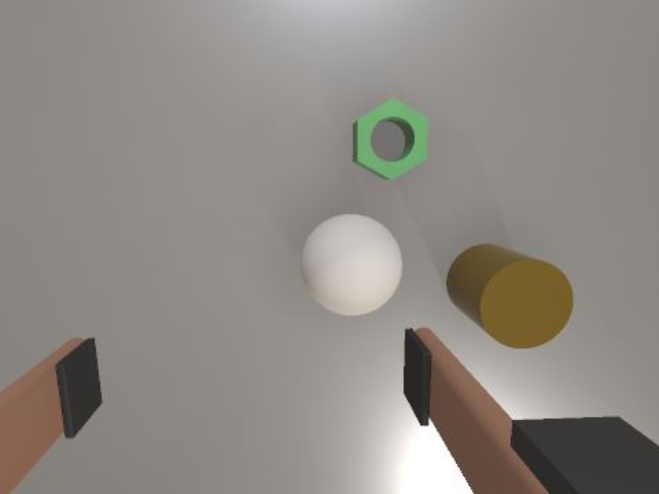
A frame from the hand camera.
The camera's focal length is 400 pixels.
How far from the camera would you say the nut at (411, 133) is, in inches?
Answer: 9.2 inches.
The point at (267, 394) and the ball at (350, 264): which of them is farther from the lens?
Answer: The point at (267, 394).
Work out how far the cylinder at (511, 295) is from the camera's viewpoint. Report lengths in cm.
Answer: 21.8 centimeters.
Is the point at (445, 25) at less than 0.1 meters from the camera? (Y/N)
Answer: N.
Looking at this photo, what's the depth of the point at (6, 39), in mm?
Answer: 220 millimeters.
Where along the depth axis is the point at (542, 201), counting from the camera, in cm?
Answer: 26.1 centimeters.
